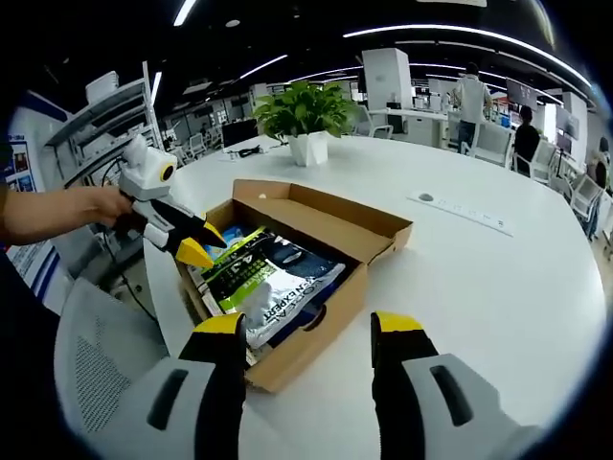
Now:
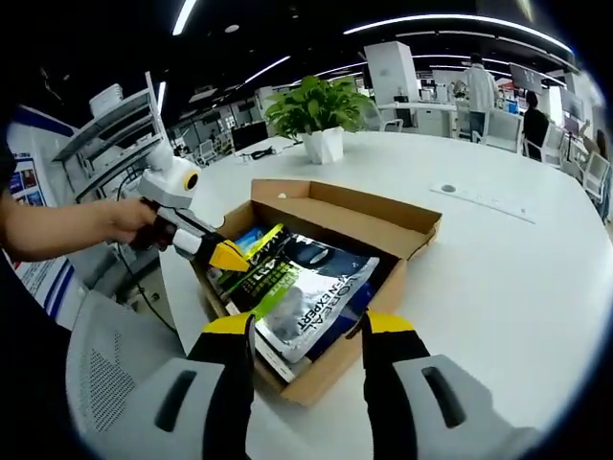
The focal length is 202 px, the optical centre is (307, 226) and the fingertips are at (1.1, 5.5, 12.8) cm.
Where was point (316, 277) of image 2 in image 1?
[286, 276]
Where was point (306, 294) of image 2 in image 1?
[274, 290]
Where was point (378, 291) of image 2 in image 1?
[335, 291]
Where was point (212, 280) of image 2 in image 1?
[192, 272]
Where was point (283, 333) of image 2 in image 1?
[250, 322]
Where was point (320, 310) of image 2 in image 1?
[285, 305]
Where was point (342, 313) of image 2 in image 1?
[304, 309]
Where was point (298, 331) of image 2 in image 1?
[263, 321]
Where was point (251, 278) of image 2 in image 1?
[229, 271]
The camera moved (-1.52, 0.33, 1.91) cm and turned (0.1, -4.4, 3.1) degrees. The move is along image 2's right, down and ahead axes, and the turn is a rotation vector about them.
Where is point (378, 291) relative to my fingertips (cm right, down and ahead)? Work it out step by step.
Match in image 1: (335, 291)
Lens distortion: too large to triangulate
Estimated depth ≈ 14.9 cm
Right of the camera ≈ 5.7 cm
Down from the camera ≈ 5.2 cm
Offset = (right, down, depth) - fingertips = (5.7, 5.2, 14.9) - (1.1, 5.5, 12.8) = (4.6, -0.3, 2.1) cm
Between the fingers? no
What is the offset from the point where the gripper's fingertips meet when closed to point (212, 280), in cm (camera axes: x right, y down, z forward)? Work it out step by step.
Match in image 1: (192, 272)
Lens distortion: too large to triangulate
Estimated depth ≈ 29.4 cm
Right of the camera ≈ -15.5 cm
Down from the camera ≈ 8.7 cm
Offset = (right, down, depth) - fingertips = (-15.5, 8.7, 29.4) - (1.1, 5.5, 12.8) = (-16.6, 3.2, 16.6) cm
Between the fingers? no
